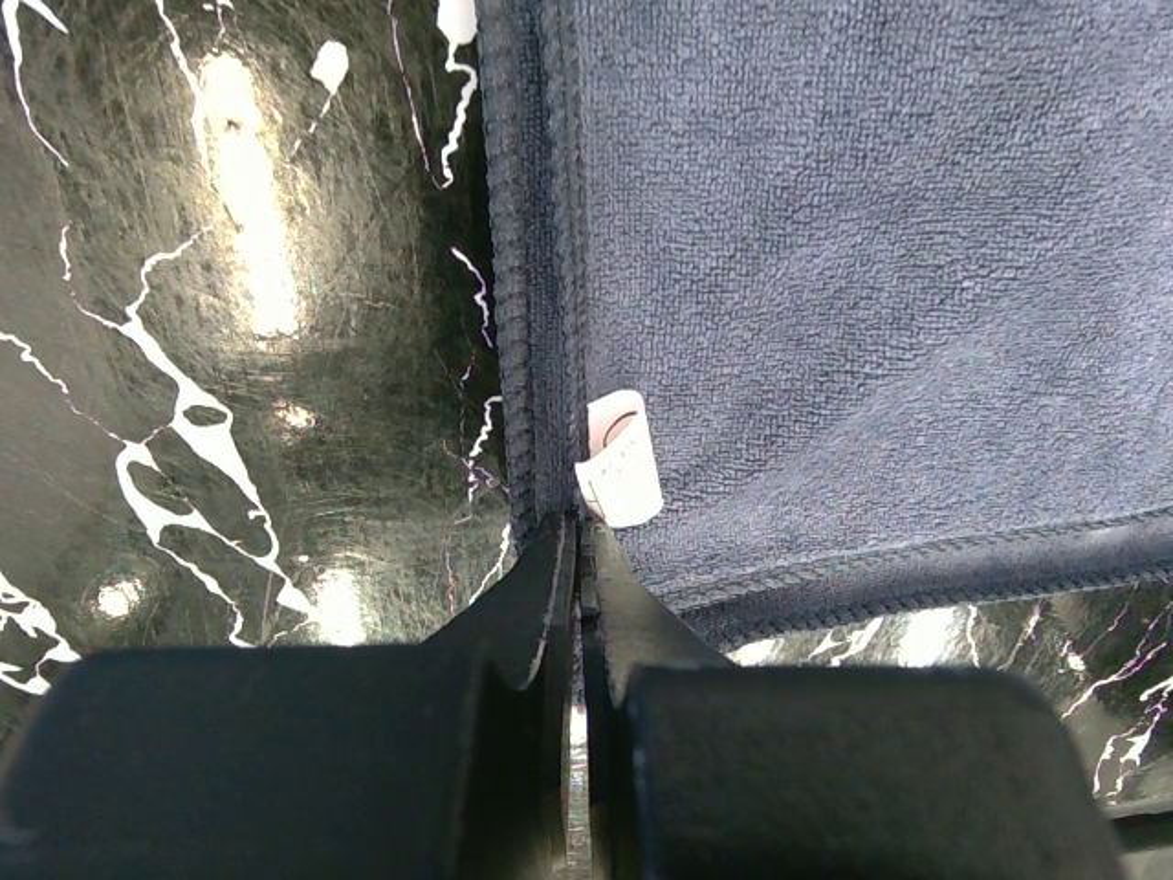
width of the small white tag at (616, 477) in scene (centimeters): 1.6
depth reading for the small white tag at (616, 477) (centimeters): 14.9
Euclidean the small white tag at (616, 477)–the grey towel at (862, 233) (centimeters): 6.7
